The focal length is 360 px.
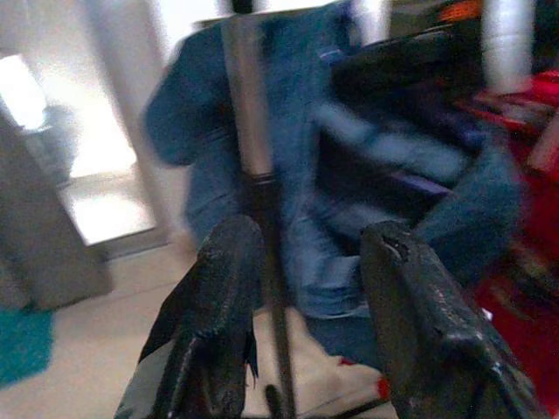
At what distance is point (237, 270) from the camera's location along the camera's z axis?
0.234 ft

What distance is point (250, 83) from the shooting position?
24.1 cm

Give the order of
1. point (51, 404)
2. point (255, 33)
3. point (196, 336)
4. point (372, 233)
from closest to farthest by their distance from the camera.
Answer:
point (196, 336), point (372, 233), point (255, 33), point (51, 404)

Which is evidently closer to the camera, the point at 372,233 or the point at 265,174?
the point at 372,233

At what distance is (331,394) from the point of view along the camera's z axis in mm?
857

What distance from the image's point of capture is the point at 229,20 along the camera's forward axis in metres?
0.220

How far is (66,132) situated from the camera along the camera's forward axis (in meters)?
0.983

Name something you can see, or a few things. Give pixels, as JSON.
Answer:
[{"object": "denim", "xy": [297, 175]}]

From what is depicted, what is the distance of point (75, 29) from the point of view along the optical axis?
0.872 meters

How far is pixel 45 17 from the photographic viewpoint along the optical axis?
837mm

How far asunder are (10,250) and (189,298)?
1.084 m

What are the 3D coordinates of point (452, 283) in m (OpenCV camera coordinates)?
(0.032, 0.014, 0.066)

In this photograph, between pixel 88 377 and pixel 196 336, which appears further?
pixel 88 377

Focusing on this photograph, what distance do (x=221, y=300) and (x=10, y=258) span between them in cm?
109.6

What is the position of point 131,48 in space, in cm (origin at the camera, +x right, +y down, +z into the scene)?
(-38.0, -40.9, 88.5)

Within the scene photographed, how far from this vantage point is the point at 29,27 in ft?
2.733

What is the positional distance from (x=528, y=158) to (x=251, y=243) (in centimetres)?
36.1

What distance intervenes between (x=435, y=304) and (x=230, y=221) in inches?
2.21
